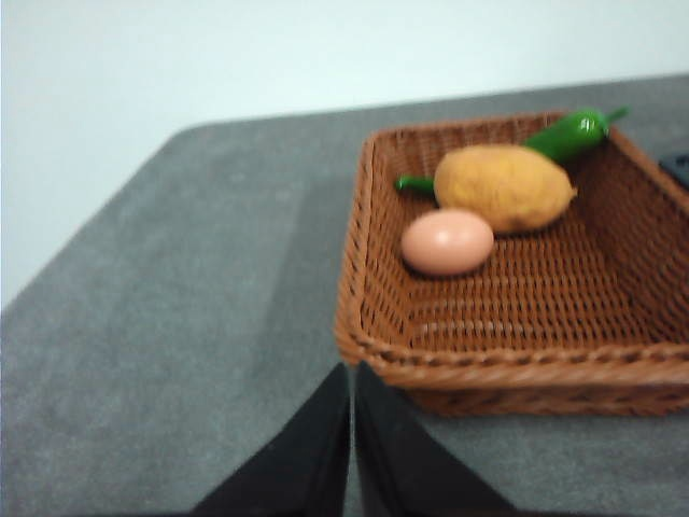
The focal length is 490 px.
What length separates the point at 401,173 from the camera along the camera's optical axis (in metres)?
0.425

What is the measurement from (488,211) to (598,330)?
102mm

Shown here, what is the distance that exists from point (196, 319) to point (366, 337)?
17.0cm

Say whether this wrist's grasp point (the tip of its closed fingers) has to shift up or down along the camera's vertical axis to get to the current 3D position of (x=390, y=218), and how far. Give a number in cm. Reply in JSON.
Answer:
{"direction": "up", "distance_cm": 5.9}

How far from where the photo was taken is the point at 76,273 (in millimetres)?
405

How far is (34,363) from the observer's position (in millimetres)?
316

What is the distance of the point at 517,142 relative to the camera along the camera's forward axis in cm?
41.5

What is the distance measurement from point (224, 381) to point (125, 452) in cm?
6.0

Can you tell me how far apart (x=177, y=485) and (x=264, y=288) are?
0.152 metres

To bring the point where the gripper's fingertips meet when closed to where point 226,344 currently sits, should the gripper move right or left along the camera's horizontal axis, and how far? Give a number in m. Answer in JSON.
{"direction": "left", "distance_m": 0.081}

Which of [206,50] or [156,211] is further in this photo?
[206,50]

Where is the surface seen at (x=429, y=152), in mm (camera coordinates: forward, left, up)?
(427, -67, 93)

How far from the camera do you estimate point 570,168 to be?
1.291 ft

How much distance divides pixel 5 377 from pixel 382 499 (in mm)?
318

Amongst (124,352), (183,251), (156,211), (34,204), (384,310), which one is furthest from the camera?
(34,204)

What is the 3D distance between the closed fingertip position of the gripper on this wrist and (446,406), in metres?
0.124

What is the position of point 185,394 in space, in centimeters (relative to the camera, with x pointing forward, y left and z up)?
(28.0, 9.5, -7.7)

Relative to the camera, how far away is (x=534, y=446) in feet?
0.749

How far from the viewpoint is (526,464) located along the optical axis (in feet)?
0.724

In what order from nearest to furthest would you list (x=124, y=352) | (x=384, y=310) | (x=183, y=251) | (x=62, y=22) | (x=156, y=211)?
1. (x=384, y=310)
2. (x=124, y=352)
3. (x=183, y=251)
4. (x=156, y=211)
5. (x=62, y=22)

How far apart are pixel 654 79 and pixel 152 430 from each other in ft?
2.404

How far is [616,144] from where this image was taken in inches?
13.65

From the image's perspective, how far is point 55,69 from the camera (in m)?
0.680

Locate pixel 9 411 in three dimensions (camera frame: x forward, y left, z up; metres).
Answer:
(0.283, 0.198, -0.088)

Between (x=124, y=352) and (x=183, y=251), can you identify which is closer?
(x=124, y=352)

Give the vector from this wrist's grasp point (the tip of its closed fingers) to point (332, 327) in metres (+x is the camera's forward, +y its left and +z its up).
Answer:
(0.188, 0.014, -0.014)

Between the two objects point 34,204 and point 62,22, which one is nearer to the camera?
point 62,22
